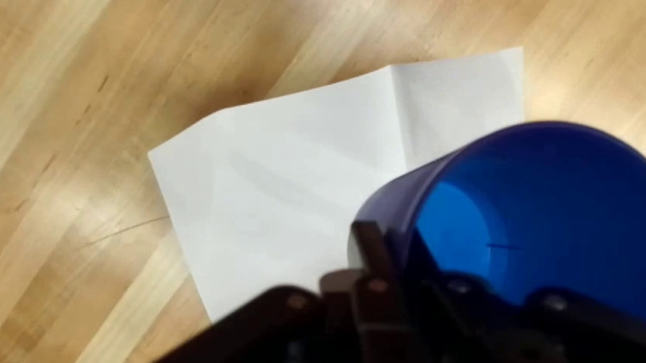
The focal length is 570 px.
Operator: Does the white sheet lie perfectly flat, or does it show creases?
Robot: The white sheet shows creases and does not lie perfectly flat.
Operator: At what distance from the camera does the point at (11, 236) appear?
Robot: From where the picture was taken, the point at (11, 236) is about 348 millimeters away.
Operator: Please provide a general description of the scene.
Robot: A creased white sheet that resembles paper rests on a light wooden surface. A blue, cup-like container is close to the camera and partly covers the sheet, while dark gripper parts appear along the lower edge.
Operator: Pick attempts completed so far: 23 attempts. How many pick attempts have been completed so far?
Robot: 23 attempts.
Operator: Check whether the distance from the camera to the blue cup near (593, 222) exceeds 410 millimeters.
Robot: nope
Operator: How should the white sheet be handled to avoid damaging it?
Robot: Grip it gently by an edge.
